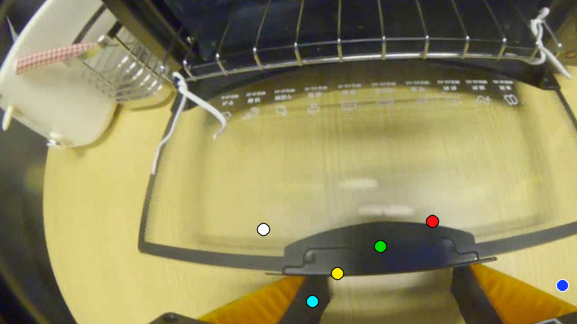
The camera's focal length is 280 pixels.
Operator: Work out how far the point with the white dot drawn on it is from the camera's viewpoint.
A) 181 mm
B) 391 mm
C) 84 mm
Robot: A
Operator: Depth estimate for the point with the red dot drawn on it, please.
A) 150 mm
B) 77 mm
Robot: A
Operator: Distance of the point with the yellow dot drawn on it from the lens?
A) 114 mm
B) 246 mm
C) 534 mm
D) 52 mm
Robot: A
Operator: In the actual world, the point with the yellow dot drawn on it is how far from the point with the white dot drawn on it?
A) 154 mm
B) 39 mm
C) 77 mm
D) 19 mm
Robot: C
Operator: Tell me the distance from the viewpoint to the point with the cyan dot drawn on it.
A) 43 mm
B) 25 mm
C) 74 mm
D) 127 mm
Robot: D
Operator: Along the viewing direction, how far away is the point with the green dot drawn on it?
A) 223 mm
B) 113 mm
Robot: B
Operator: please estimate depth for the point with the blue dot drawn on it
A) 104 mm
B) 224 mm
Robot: A
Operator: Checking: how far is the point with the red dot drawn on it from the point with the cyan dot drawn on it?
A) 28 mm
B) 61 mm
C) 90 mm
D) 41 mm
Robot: C
